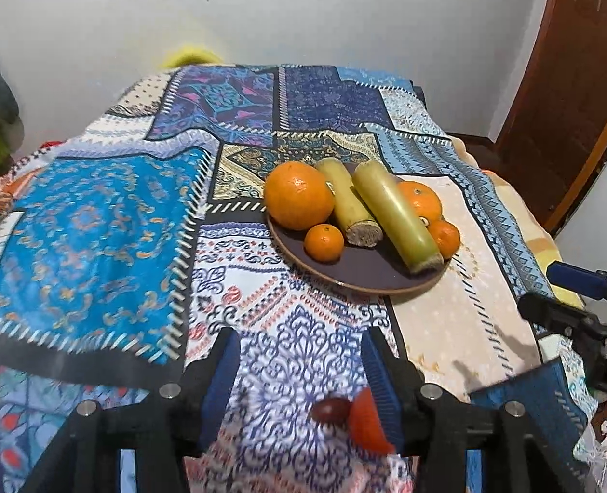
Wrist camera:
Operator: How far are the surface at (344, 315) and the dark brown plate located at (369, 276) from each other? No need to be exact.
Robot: The distance is about 4cm.
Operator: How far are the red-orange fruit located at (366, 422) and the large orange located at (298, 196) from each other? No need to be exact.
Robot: The distance is about 18cm.
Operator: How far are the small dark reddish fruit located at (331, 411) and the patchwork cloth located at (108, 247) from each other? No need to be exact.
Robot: The distance is about 23cm.
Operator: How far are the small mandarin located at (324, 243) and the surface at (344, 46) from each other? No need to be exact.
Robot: The distance is about 135cm.
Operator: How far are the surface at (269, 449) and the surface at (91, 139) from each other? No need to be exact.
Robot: The distance is about 45cm.
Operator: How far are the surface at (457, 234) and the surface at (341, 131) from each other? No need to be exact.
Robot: The distance is about 27cm.
